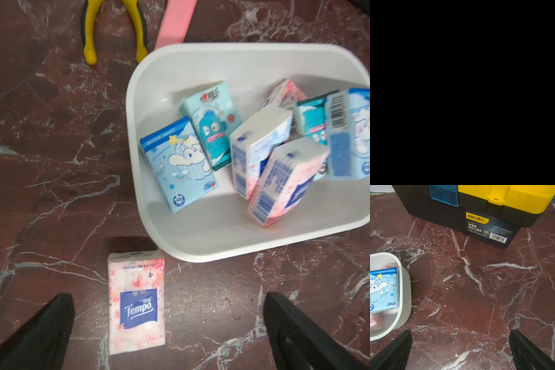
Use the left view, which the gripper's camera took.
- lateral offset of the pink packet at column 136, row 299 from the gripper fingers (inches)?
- Left 1.1 in
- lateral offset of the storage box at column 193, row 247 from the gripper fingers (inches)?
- Right 0.8 in
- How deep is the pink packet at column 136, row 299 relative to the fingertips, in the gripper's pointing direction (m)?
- About 0.058 m
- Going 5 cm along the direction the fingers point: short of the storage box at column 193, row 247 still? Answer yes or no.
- Yes
